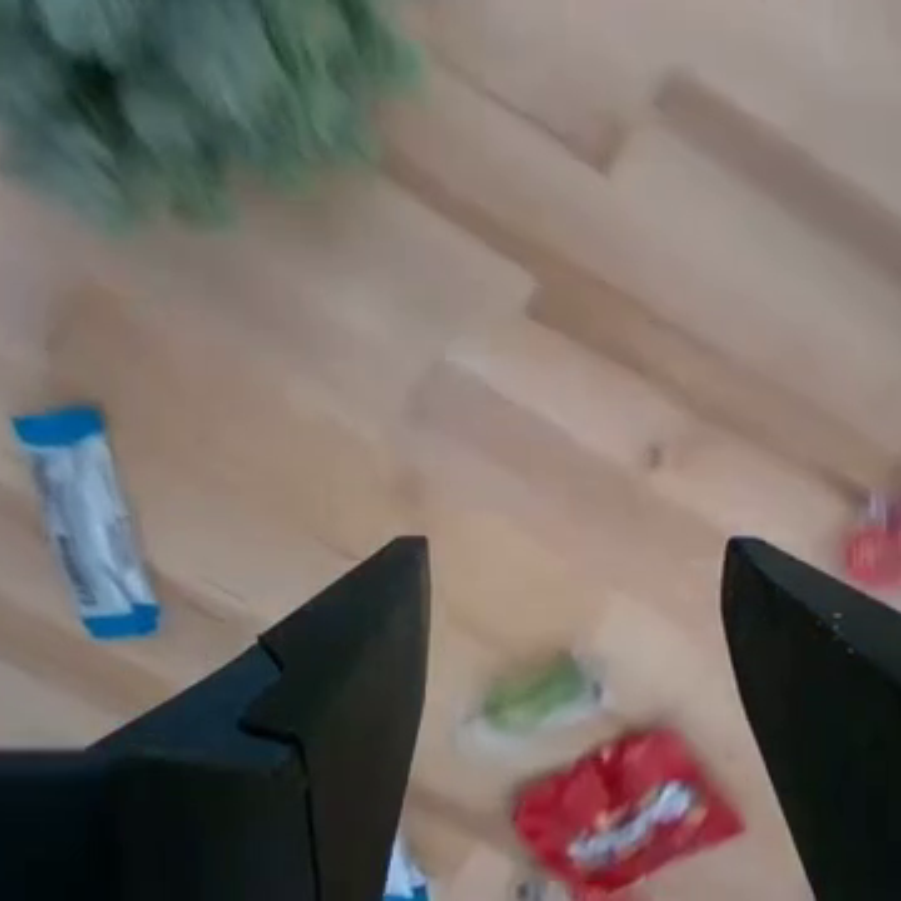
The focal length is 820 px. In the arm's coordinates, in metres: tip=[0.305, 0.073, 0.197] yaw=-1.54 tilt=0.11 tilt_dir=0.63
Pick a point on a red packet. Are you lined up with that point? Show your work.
Red packet: at (629, 812)
Where the gripper would land: (584, 349)
Error right in the image: about 0.023 m
Error up in the image: about -0.195 m
Image right, in the arm's axes = (cos(yaw), sin(yaw)) = (cos(-1.54), sin(-1.54)) = (0.031, -1.000)
Image up, in the arm's axes = (-sin(yaw), cos(yaw)) = (1.000, 0.031)
Move = error right * image right + error up * image up = 0.023 * (0.031, -1.000) + (-0.195) * (1.000, 0.031) = (-0.194, -0.029) m
New position = tip + move = (0.305, 0.073) + (-0.194, -0.029) = (0.111, 0.044) m
Length of the move = sqrt((-0.194)^2 + (-0.029)^2) = 0.196 m
Lined up (within 0.02 m)? 0.196 >= 0.02, so no
